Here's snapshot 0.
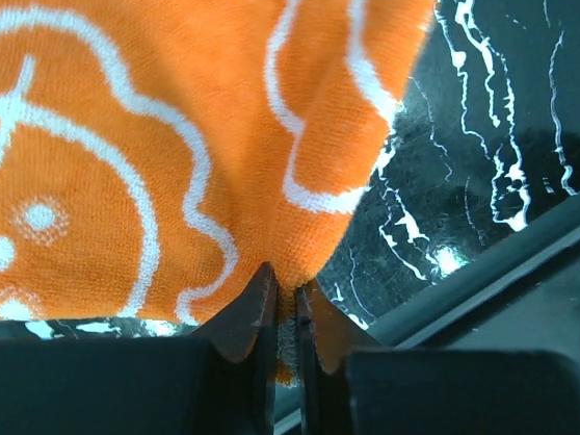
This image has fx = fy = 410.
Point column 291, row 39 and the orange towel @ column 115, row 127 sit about 7.0 cm from each other.
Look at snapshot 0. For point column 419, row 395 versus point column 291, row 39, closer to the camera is point column 419, row 395.
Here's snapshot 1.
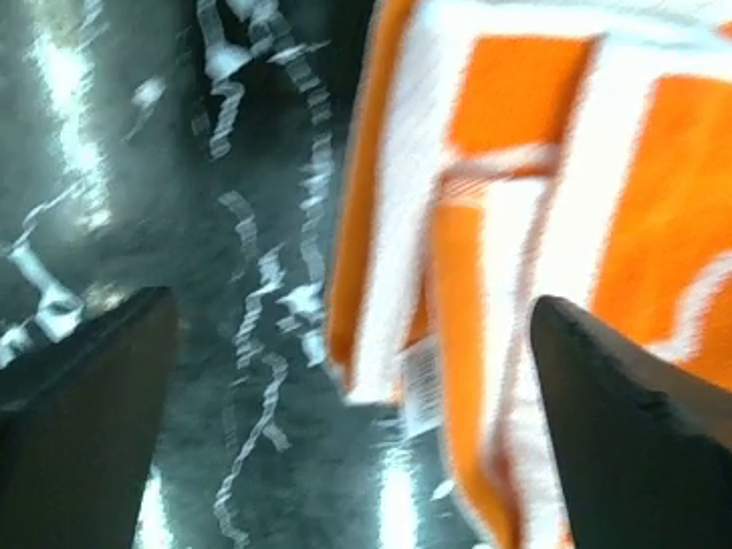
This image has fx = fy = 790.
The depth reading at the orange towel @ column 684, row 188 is 20.7 cm.
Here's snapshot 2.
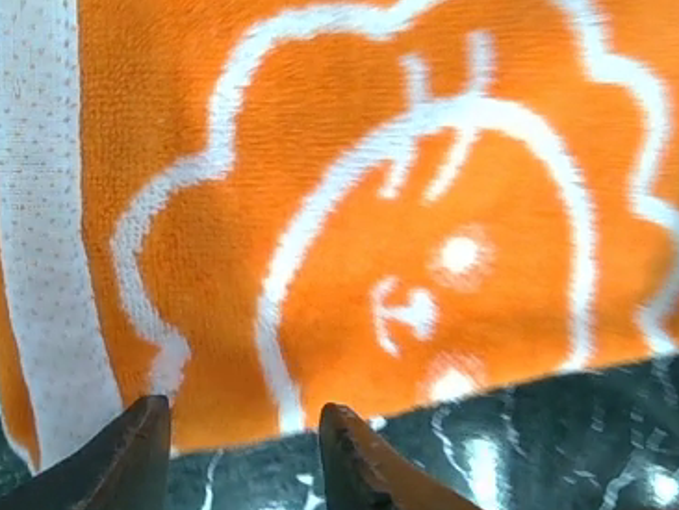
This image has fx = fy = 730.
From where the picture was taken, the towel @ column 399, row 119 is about 16.2 cm away.
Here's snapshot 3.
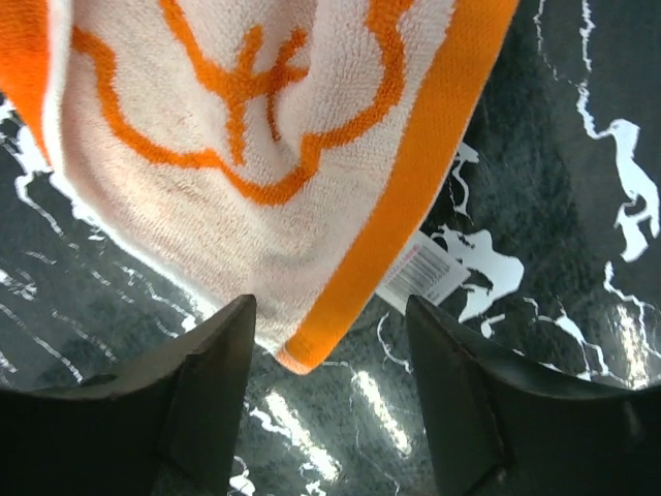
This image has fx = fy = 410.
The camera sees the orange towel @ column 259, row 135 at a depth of 11.6 cm.
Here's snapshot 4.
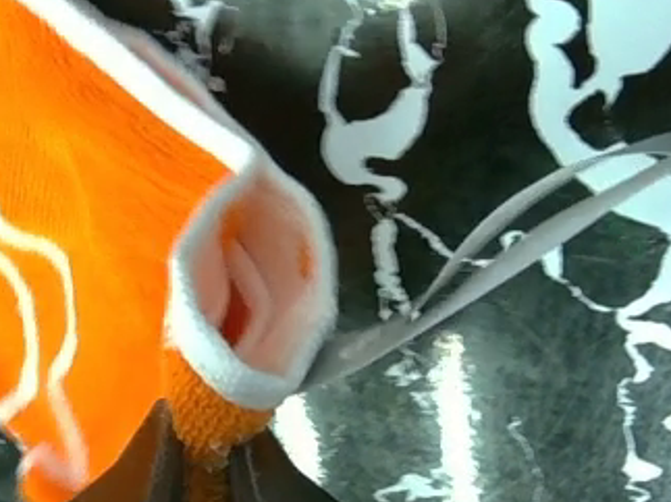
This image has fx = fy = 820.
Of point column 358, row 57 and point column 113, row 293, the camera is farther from point column 113, row 293.
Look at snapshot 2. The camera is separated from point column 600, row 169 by 18.9 cm.
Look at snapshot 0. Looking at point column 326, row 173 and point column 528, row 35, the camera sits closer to point column 326, row 173.
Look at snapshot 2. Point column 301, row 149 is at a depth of 15.5 cm.
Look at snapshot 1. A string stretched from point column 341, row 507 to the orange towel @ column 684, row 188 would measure 14.6 cm.
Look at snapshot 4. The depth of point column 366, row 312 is 18.5 cm.
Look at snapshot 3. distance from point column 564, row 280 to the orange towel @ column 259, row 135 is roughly 12.0 cm
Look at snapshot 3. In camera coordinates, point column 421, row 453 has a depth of 20.7 cm.
